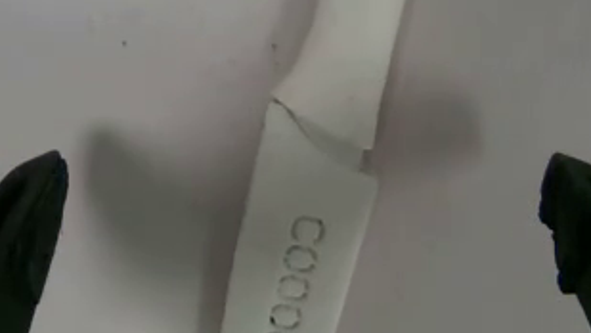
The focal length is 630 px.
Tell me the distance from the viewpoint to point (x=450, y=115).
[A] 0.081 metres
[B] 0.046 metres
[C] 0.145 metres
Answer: C
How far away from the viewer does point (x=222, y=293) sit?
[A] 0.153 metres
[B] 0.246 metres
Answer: A
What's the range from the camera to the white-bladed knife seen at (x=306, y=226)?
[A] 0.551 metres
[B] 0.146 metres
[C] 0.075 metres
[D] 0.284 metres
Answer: B
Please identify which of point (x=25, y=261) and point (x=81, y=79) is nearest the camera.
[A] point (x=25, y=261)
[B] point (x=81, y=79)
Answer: A
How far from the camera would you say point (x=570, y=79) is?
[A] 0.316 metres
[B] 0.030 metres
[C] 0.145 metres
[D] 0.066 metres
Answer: C
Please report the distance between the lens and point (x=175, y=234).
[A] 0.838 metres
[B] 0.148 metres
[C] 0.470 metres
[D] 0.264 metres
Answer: B
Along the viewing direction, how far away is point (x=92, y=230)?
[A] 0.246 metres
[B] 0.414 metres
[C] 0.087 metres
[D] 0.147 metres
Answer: D
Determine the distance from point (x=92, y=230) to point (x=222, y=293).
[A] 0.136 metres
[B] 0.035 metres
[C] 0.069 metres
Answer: B
